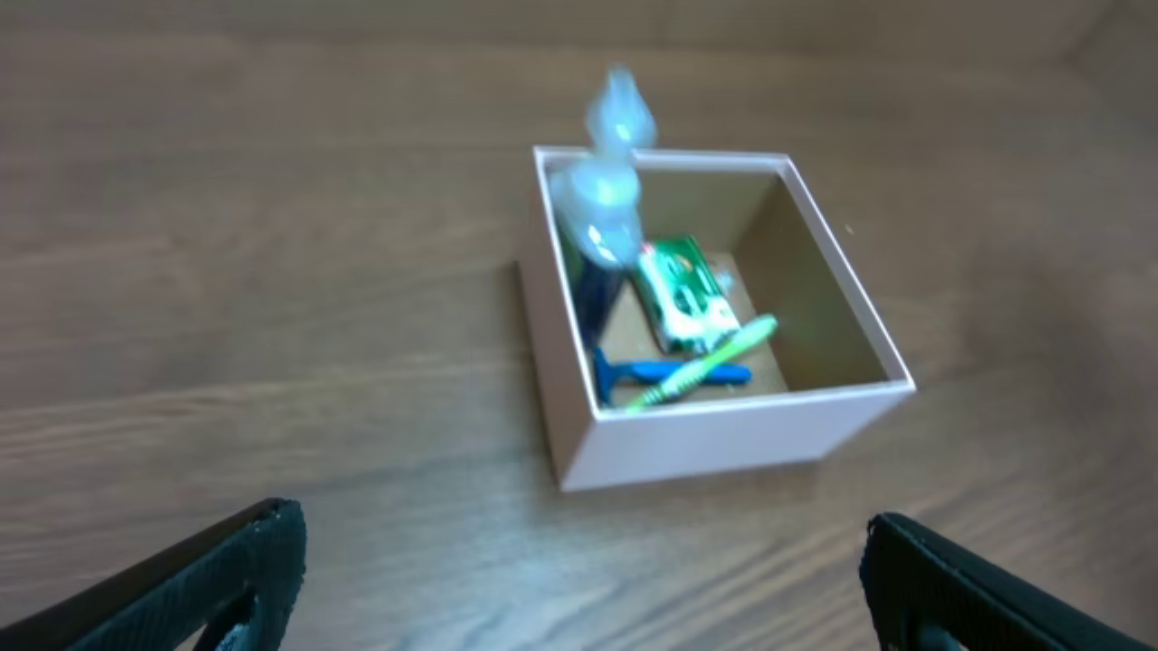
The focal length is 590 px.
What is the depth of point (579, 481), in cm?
34.0
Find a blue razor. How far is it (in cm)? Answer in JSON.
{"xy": [648, 371], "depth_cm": 39.3}
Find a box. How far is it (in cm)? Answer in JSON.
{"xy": [730, 198], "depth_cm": 43.1}
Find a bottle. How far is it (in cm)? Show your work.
Pixel: (597, 181)
Edge pixels: (552, 201), (638, 211)
Size in pixels = sqrt((638 - 552)^2 + (211 - 201)^2) = 87 px
Physical size: about 5.0 cm
Distance = focal length * physical size / size in pixels = 590 * 5.0 / 87 = 33.9 cm
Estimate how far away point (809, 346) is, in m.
0.403
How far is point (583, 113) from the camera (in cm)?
56.3
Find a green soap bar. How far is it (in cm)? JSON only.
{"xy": [693, 319], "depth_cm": 40.9}
